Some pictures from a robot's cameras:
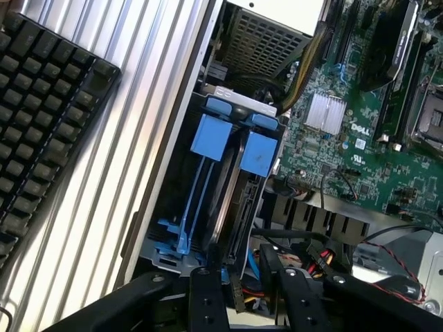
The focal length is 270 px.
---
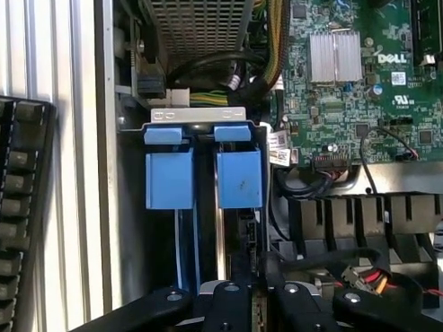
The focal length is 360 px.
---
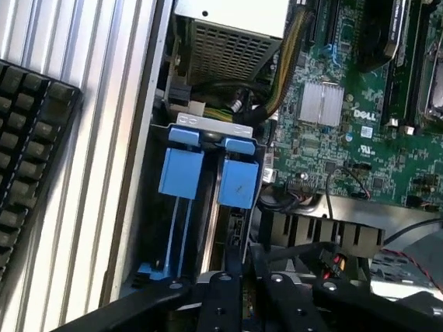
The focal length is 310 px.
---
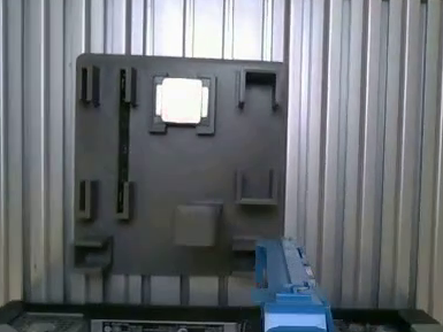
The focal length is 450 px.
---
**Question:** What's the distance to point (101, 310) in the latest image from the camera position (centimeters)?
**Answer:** 44.6

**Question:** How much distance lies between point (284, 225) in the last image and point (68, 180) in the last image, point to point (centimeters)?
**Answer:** 22.0

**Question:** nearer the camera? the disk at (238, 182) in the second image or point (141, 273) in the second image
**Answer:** disk at (238, 182) in the second image

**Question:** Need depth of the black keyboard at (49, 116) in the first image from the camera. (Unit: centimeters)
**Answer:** 28.2

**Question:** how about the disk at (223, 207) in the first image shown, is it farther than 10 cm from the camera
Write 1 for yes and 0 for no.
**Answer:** 1

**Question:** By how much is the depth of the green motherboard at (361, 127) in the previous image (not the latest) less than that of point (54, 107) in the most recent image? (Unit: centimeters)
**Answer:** 12.5

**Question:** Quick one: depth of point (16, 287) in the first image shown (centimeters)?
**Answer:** 31.2

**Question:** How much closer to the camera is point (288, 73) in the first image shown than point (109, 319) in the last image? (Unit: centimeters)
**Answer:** 12.0

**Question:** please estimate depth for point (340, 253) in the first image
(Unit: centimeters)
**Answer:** 25.7

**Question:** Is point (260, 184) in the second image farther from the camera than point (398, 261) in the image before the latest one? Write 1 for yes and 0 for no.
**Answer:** 0

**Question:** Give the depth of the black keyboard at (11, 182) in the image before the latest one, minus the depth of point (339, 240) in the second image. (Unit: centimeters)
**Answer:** 5.4

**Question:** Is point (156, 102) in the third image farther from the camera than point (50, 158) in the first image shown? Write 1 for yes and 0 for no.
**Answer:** 0

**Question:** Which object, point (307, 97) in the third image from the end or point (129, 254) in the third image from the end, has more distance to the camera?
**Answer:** point (307, 97) in the third image from the end

